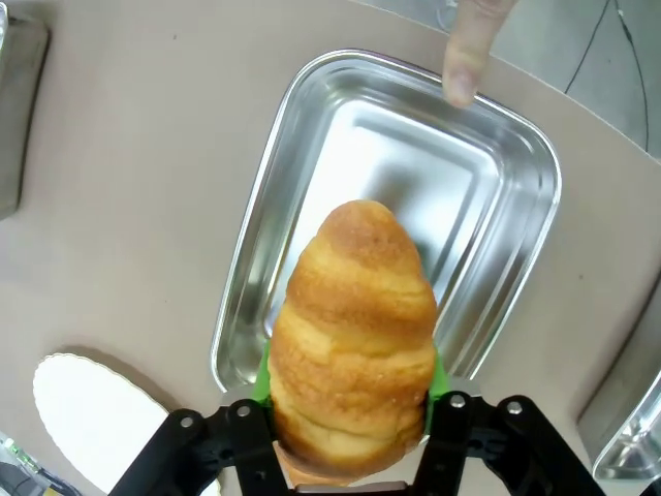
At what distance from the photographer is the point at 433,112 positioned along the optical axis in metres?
0.18

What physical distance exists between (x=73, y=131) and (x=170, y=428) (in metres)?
0.23

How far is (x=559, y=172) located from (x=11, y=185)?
0.36 meters

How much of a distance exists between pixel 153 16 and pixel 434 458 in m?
0.27

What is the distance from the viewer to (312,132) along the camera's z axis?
0.18 m

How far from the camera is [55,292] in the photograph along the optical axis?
25.4cm

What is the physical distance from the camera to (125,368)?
0.27 m

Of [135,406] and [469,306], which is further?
[135,406]

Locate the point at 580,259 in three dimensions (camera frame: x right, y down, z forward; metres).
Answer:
(0.160, 0.002, 0.201)

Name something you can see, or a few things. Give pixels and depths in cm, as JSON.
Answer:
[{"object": "container", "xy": [496, 258], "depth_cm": 18.1}, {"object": "bread", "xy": [353, 341], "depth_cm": 9.9}]

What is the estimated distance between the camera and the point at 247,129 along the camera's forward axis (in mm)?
202

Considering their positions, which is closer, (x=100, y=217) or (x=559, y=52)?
(x=100, y=217)

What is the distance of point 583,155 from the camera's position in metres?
0.18

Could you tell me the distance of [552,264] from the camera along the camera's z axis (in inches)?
8.03

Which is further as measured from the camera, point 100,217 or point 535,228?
point 100,217

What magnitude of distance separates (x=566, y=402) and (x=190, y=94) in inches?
13.43

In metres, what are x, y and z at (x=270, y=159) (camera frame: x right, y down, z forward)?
(-0.026, -0.040, 0.151)

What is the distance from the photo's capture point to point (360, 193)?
0.669 feet
